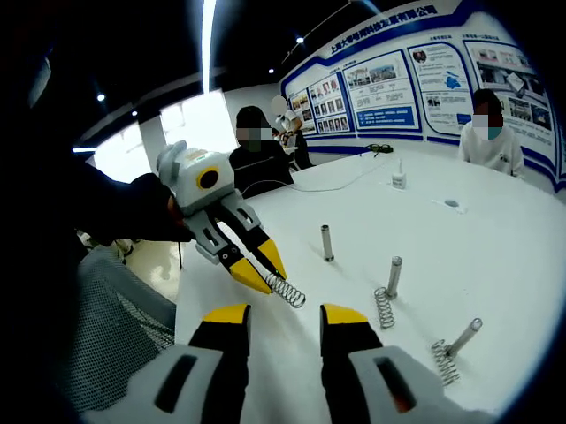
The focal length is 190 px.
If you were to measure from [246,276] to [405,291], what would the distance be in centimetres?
18.9

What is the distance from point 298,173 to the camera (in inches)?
33.14

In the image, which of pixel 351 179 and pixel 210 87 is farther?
pixel 210 87

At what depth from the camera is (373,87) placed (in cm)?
185.3

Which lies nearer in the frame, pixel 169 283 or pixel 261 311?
pixel 261 311

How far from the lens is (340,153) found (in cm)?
327.9

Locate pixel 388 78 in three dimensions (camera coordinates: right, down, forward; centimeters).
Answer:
(127.9, -175.1, 155.6)

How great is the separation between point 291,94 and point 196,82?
7.680 feet

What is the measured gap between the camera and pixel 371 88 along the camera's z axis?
6.230 feet

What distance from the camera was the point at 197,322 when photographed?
0.687 ft

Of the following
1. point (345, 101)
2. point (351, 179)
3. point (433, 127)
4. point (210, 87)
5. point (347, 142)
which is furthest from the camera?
point (210, 87)

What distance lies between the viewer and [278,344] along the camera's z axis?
16.7 cm

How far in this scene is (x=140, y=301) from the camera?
0.198 meters

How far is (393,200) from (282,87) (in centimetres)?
501.2

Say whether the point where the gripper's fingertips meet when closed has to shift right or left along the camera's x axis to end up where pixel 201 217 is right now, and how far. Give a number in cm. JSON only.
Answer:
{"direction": "left", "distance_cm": 10.3}

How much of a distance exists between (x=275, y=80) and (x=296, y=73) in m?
1.107

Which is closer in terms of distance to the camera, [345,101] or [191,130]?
[345,101]

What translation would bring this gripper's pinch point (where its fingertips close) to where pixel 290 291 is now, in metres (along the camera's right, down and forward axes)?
(0.000, 0.007, 0.042)

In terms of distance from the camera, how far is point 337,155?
3388 millimetres

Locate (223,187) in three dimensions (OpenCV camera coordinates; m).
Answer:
(-0.073, -0.036, 0.208)

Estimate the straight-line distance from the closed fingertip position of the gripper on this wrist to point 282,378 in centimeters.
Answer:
9.1

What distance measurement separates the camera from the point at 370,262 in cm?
24.7

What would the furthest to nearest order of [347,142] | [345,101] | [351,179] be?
[347,142] > [345,101] > [351,179]

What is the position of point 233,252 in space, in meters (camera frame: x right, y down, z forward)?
(-0.055, 0.035, 0.189)

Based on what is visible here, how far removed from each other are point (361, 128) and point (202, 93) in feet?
12.421

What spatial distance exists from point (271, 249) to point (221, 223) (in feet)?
1.169

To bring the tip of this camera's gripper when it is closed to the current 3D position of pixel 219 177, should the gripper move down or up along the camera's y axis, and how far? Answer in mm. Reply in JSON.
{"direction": "up", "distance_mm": 107}
